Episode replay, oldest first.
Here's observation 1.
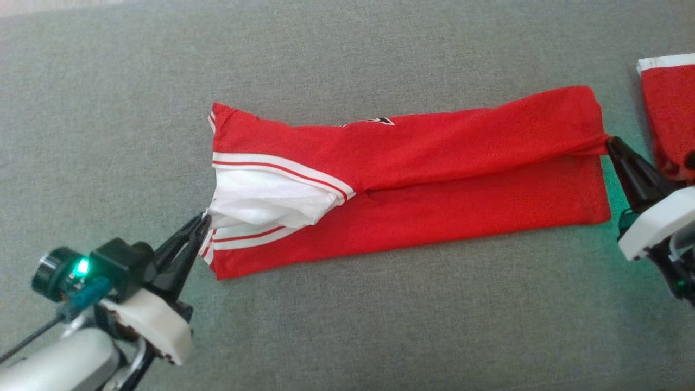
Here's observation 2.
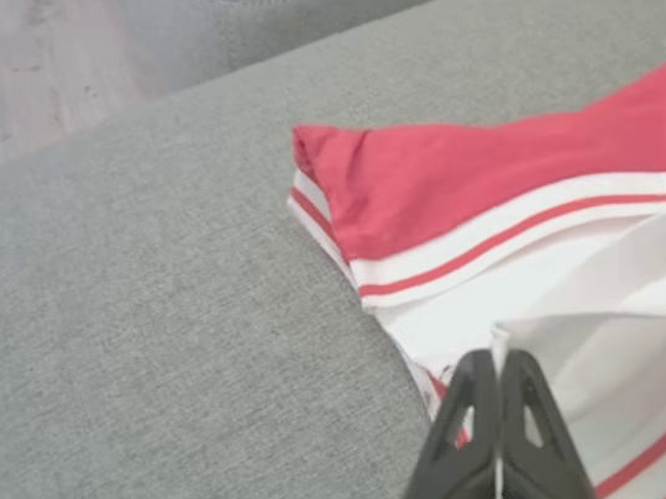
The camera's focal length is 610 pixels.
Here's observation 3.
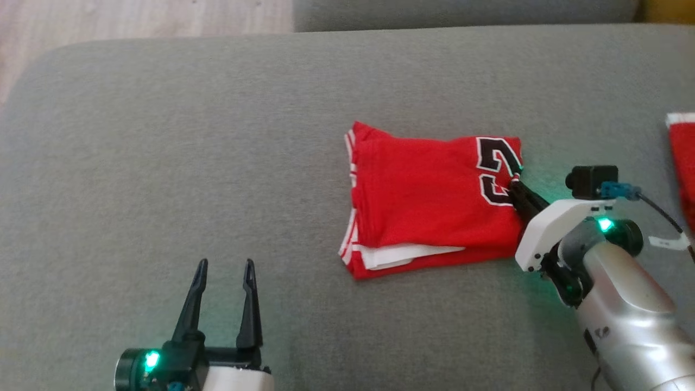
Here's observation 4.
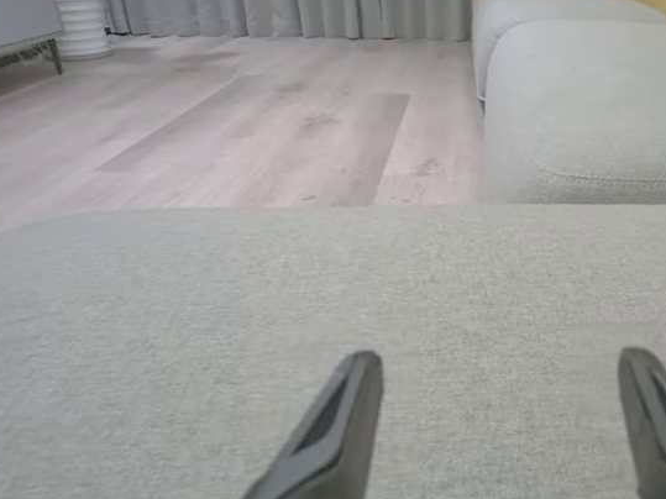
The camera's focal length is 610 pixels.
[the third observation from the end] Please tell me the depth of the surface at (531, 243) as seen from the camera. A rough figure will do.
The camera's distance to the surface at (531, 243) comes out to 175mm.

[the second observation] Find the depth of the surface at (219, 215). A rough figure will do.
Looking through the camera, the surface at (219, 215) is about 251mm away.

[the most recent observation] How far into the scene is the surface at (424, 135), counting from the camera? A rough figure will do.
The surface at (424, 135) is at a depth of 1865mm.

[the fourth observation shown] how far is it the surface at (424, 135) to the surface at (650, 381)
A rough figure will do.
The actual distance between the surface at (424, 135) and the surface at (650, 381) is close to 1832mm.

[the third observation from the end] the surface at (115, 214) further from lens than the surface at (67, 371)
Yes

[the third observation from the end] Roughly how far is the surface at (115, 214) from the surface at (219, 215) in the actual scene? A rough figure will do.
The real-world distance between the surface at (115, 214) and the surface at (219, 215) is approximately 46mm.

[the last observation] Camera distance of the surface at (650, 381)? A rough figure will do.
The depth at the surface at (650, 381) is 84mm.

